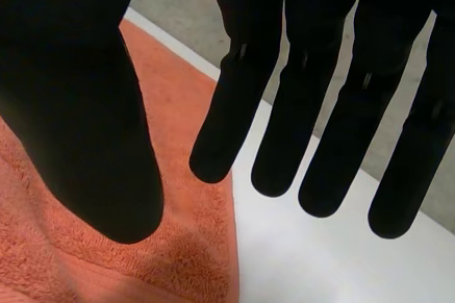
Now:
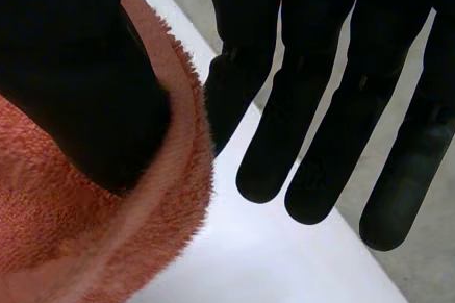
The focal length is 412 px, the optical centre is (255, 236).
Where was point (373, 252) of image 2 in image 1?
hidden
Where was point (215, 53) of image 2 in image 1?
[195, 55]
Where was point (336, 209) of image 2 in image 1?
[365, 171]
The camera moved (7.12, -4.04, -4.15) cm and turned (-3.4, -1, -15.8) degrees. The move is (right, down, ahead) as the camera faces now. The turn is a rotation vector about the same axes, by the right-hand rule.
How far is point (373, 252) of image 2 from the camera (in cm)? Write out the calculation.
Same point in image 1: hidden, so can't triangulate
Depth by eye: about 63.2 cm
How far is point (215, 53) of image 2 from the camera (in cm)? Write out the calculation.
Same point in image 1: (195, 55)
Lens distortion: small
With the camera's turn undone = (195, 55) rotated by (3.4, 1, 15.8) degrees = (257, 17)
Parallax in x = 257 - 215 = 42 px
Pixels from centre = 257 - 255 = 2 px
Depth = (focal length * move right - pixels from centre * move ahead) / parallax = (412 * 7.12 - 2 * (-4.15)) / 42 = (2933.44 - (-8.3)) / 42 = 2941.74 / 42 = 70.0 cm
